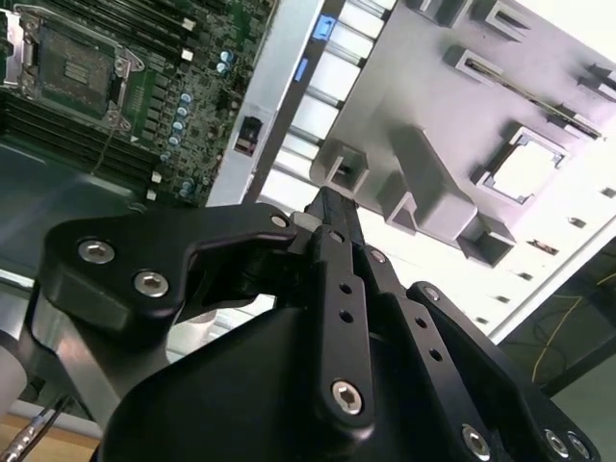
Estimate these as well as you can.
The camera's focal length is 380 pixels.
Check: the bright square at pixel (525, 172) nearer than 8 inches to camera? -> nope
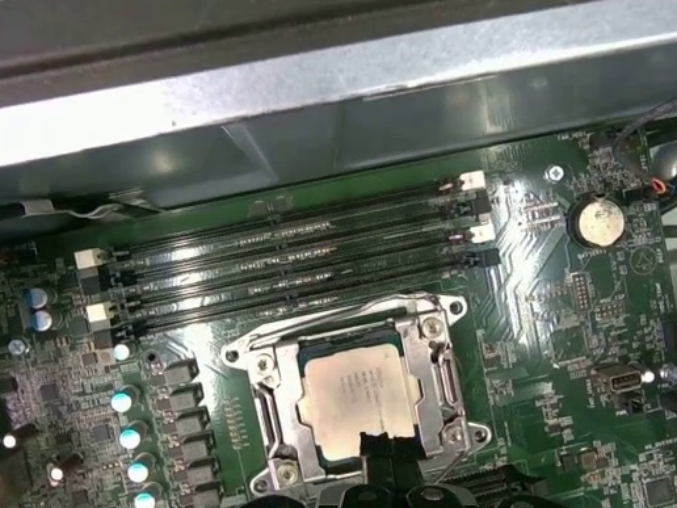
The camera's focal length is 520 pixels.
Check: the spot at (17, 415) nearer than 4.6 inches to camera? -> nope
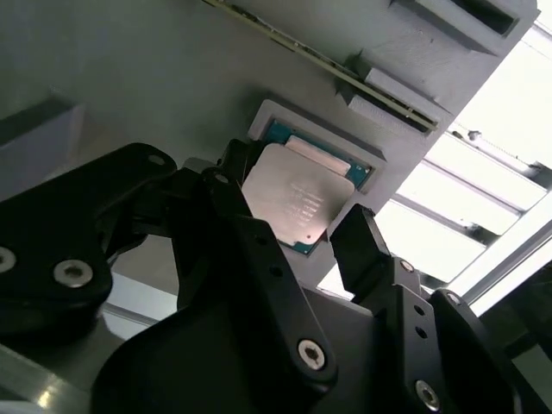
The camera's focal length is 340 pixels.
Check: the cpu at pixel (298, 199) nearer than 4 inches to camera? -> nope
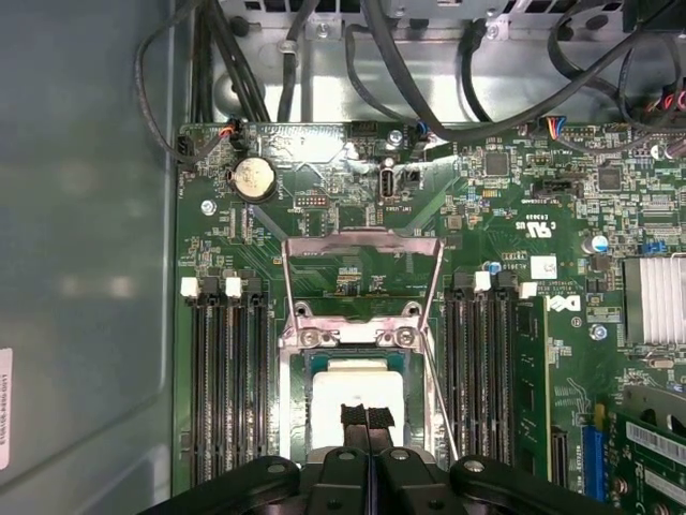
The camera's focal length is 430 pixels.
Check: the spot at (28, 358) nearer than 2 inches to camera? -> nope
